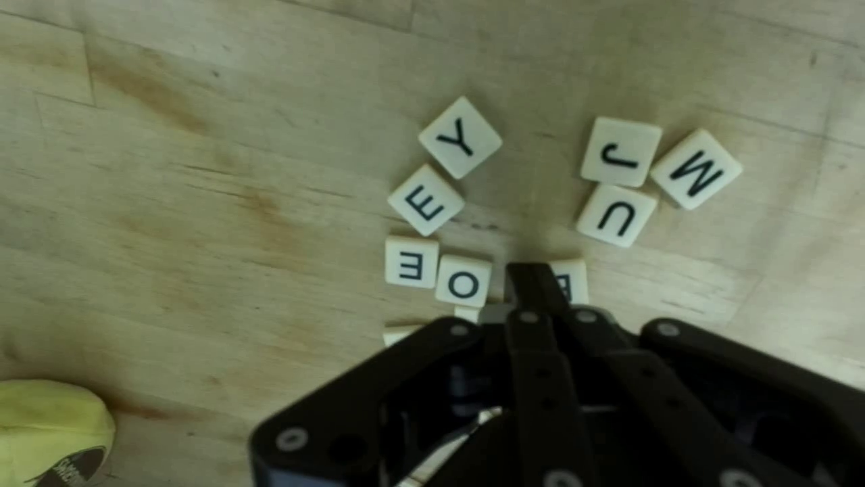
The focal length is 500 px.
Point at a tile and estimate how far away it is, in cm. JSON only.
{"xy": [461, 139], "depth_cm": 14.9}
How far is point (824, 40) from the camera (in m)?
0.13
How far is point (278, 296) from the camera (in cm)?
19.5
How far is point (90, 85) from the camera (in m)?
0.16
